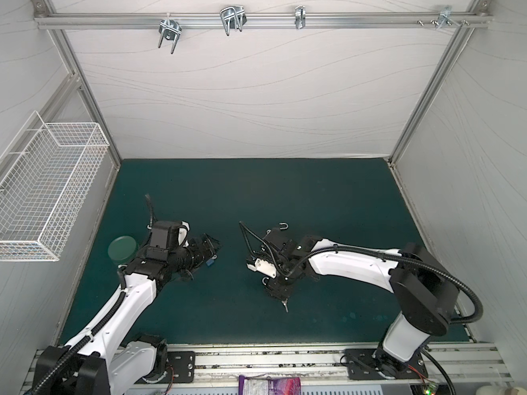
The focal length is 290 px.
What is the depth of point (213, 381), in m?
0.74
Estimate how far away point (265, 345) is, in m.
0.80
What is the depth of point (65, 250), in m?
0.62
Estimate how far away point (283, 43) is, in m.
0.90
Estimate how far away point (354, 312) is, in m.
0.84
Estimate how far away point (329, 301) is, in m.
0.87
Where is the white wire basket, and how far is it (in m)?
(28, 206), 0.696 m
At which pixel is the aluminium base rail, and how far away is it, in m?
(222, 363), 0.765 m
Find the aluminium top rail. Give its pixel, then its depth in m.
(43, 21), 0.782 m
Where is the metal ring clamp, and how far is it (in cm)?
(300, 21), 79.9 cm
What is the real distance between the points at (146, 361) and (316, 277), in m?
0.40
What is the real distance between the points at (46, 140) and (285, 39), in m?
0.74
